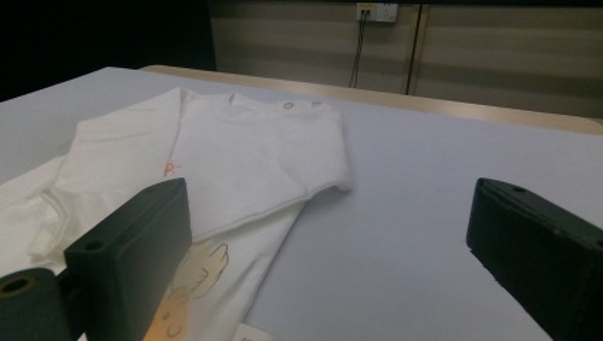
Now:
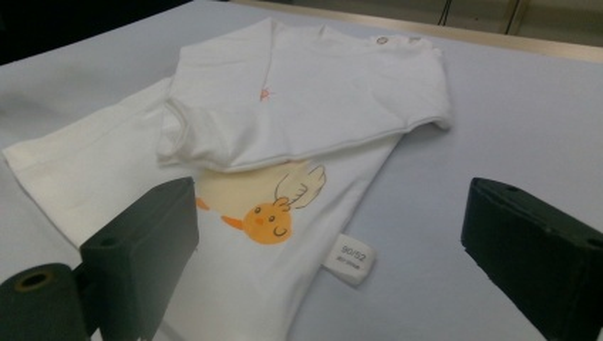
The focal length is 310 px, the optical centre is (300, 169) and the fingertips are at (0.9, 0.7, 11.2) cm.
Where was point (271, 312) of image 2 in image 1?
out of view
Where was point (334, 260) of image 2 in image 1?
out of view
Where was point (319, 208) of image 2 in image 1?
[219, 294]
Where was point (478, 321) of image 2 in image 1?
out of view
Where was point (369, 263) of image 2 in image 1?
out of view
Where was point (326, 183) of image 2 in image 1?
[228, 264]
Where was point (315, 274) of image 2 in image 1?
out of view
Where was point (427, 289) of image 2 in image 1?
out of view
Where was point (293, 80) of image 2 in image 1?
[200, 151]
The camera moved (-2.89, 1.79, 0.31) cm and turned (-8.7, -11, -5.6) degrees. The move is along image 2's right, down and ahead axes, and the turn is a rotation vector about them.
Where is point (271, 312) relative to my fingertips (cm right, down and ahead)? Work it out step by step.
In image 1: out of view, so can't triangulate
Depth: about 14.8 cm
Right of the camera = (x - centre x) * depth / focal length = (271 - 300) * 14.8 / 310 = -1.4 cm
Down from the camera = (y - centre y) * depth / focal length = (312 - 169) * 14.8 / 310 = 6.8 cm
Offset = (right, down, depth) - fingertips = (-1.4, 6.8, 14.8) - (0.9, 0.7, 11.2) = (-2.3, 6.1, 3.6) cm
Between the fingers? no
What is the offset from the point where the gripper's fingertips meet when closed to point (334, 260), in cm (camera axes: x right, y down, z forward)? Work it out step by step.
In image 1: out of view, so can't triangulate
Depth: about 16.4 cm
Right of the camera = (x - centre x) * depth / focal length = (334 - 300) * 16.4 / 310 = 1.8 cm
Down from the camera = (y - centre y) * depth / focal length = (260 - 169) * 16.4 / 310 = 4.8 cm
Offset = (right, down, depth) - fingertips = (1.8, 4.8, 16.4) - (0.9, 0.7, 11.2) = (0.9, 4.1, 5.2) cm
Between the fingers? no
